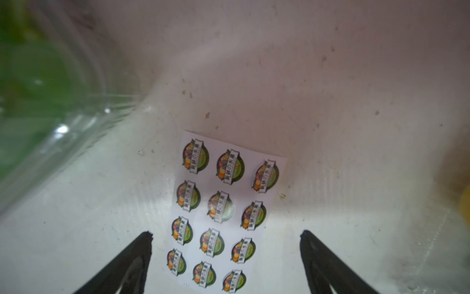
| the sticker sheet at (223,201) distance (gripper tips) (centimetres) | 3 |
